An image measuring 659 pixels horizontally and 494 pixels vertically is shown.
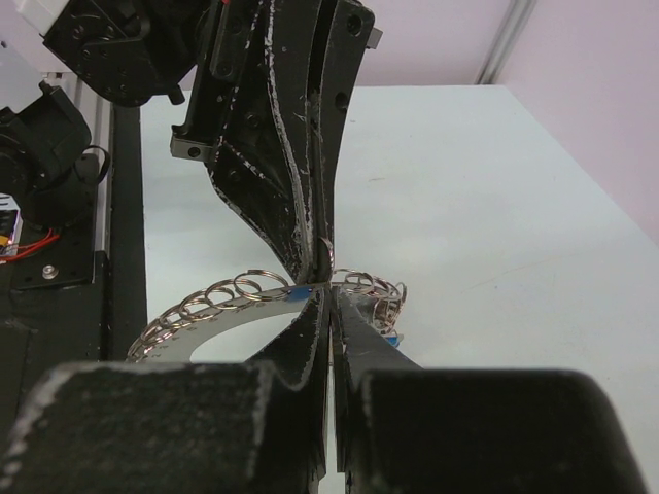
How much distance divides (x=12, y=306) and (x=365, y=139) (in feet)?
1.62

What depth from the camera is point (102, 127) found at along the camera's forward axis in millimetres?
550

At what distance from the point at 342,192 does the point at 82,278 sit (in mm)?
323

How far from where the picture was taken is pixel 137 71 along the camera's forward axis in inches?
10.12

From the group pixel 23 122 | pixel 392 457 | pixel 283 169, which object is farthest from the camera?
pixel 23 122

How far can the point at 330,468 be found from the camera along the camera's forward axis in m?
0.10

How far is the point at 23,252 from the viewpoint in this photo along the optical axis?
41.4 centimetres

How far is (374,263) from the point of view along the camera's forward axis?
1.597 ft

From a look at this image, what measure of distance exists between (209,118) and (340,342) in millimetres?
157

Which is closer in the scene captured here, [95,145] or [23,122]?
[23,122]

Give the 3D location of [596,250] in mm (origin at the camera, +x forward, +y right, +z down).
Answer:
(557, 367, 2)

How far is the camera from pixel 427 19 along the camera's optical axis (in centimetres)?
69.9

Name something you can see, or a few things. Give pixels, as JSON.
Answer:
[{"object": "band", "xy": [196, 317]}, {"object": "blue tag", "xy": [300, 296]}]

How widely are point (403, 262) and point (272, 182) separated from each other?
0.33 meters

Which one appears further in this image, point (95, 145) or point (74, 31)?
point (95, 145)

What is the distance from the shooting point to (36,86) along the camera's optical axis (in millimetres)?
349

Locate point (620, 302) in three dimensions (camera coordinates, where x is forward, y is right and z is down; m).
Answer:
(0.506, 0.363, 0.067)

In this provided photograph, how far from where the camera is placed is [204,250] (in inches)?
18.02
